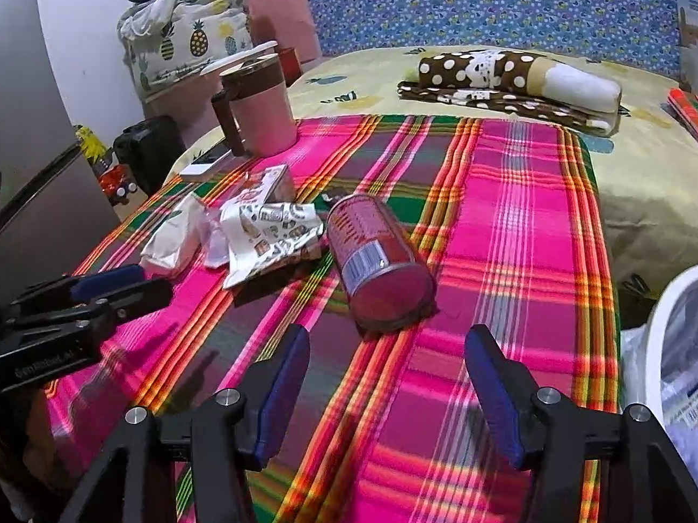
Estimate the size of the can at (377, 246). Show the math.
Physical size ≈ 9.4 cm
Endpoints: (360, 193), (403, 329)
Apparent size = √((403 − 360)² + (329 − 193)²) = 143 px
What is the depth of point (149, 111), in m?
1.062
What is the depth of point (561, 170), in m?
0.301
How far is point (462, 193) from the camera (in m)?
0.287
